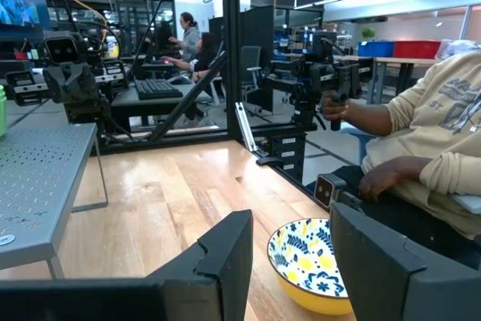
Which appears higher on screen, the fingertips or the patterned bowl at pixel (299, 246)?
The fingertips are higher in the picture.
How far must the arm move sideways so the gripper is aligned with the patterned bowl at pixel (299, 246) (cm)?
It comes to 3.3 centimetres to the right.
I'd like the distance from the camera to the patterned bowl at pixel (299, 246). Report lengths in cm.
It's roughly 33.4 centimetres from the lens.
